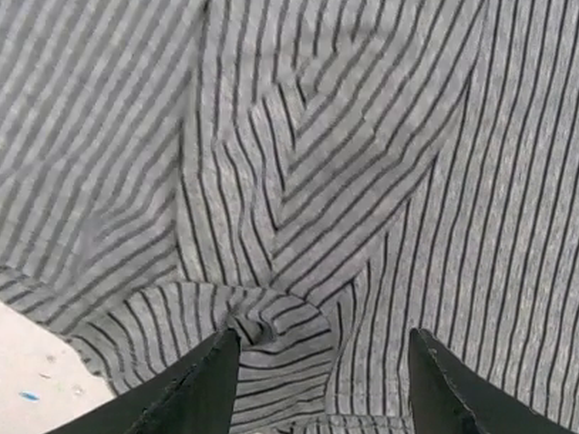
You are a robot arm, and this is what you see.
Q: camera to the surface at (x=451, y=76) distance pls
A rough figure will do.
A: Its depth is about 8in.
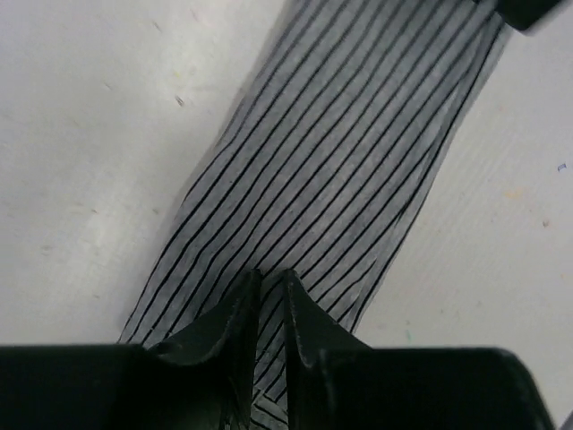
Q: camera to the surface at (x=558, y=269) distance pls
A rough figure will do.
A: Its depth is about 8in.
